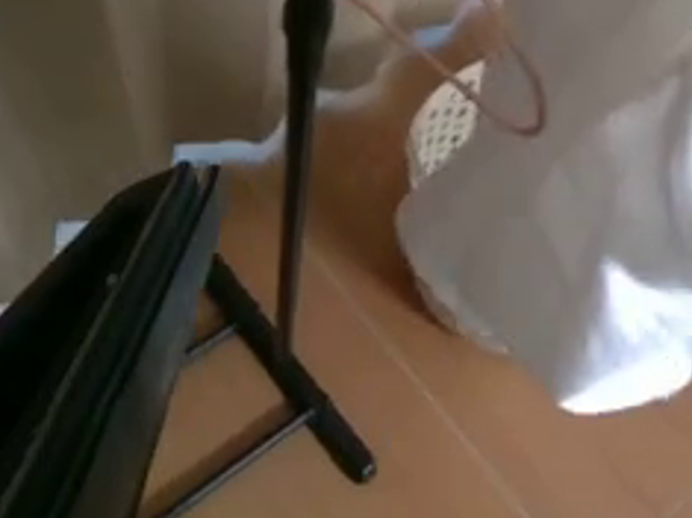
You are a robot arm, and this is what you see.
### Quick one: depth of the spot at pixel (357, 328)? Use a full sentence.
Relative to the camera, the spot at pixel (357, 328) sits at a depth of 142.3 cm.

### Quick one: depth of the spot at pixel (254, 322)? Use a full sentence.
Relative to the camera, the spot at pixel (254, 322) sits at a depth of 138.4 cm.

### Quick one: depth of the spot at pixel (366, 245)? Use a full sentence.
Relative to the camera, the spot at pixel (366, 245) sits at a depth of 148.3 cm.

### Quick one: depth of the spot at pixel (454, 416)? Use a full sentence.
Relative to the camera, the spot at pixel (454, 416) sits at a depth of 136.1 cm.

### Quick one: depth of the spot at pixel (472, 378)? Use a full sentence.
Relative to the camera, the spot at pixel (472, 378) sits at a depth of 139.2 cm.

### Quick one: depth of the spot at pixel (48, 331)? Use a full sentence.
Relative to the camera, the spot at pixel (48, 331) sits at a depth of 12.4 cm.

